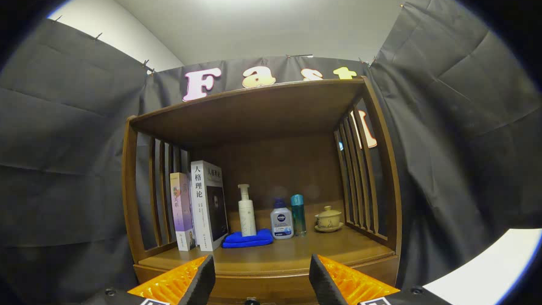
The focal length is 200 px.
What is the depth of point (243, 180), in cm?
67.6
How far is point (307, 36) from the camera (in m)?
1.94
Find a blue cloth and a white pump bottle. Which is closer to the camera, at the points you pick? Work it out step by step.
Blue cloth: at (234, 240), depth ≈ 49.2 cm
White pump bottle: at (245, 203), depth ≈ 55.6 cm
Comparison: 49.2 < 55.6
Closer to the camera: blue cloth
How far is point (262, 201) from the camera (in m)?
0.66
